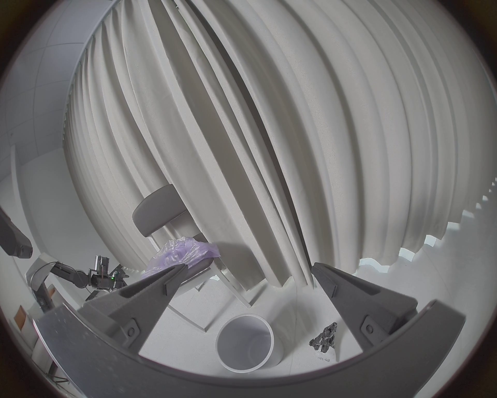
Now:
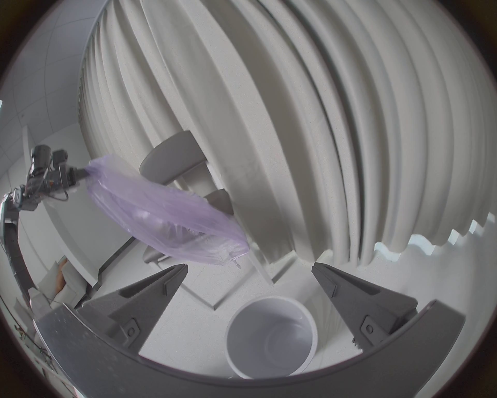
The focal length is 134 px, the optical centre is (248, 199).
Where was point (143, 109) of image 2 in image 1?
[133, 163]
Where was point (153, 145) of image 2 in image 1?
[143, 195]
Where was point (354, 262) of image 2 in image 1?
[311, 285]
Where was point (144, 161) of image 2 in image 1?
[135, 210]
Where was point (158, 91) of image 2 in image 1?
[145, 146]
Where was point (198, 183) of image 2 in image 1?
[183, 226]
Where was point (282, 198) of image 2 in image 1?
[249, 243]
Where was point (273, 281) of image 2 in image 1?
[250, 304]
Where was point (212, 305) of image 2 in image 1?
[203, 328]
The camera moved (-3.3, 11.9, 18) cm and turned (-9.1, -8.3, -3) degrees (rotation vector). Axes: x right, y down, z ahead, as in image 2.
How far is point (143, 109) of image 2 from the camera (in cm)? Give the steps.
Match in image 1: (133, 163)
Lens distortion: too large to triangulate
Depth by eye ≈ 52.2 cm
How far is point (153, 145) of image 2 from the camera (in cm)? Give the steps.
Match in image 1: (143, 195)
Lens distortion: too large to triangulate
Depth by eye ≈ 66.9 cm
